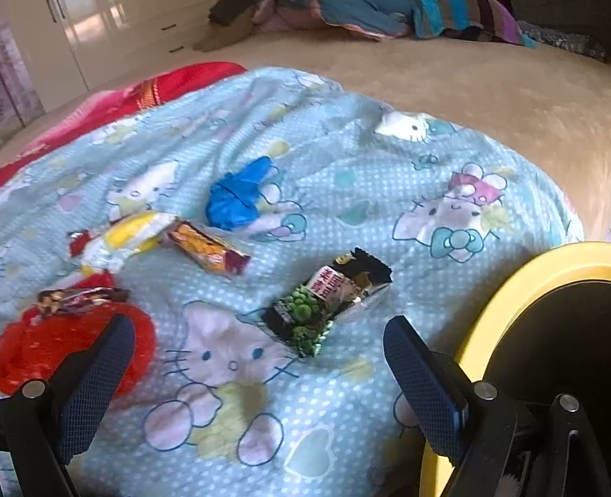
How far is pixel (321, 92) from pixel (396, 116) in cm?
21.4
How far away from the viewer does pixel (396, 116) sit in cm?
34.3
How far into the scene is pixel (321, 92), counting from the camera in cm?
51.2
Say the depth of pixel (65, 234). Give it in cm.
31.9
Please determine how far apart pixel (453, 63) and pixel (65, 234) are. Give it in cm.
79.3
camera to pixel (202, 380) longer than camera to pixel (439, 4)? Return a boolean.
False
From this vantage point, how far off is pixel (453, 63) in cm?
62.2
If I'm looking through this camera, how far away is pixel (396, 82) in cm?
56.8
